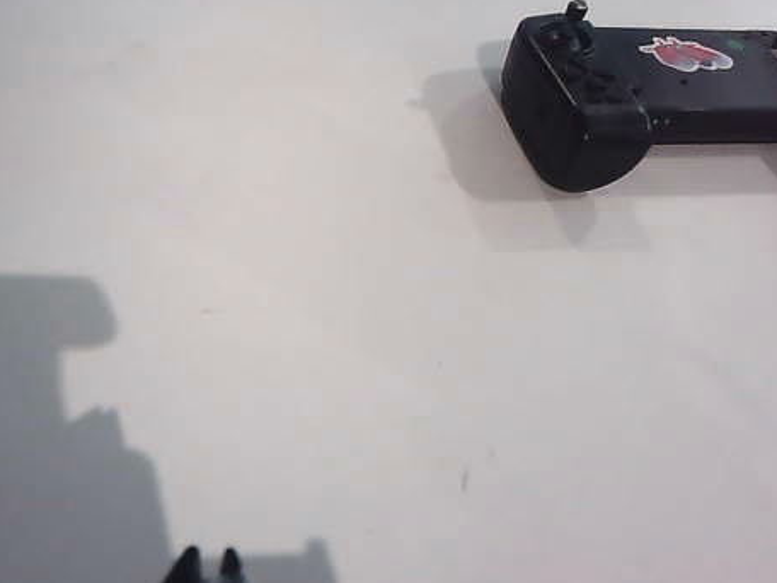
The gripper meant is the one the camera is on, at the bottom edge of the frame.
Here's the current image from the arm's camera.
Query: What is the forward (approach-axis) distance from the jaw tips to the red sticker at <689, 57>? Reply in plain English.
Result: In the gripper's forward direction, the gap from the tips to the red sticker at <689, 57> measures 359 millimeters.
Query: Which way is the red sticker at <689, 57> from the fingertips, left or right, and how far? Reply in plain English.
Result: The side-to-side move that centers the gripper on the red sticker at <689, 57> is 225 millimeters to the right.
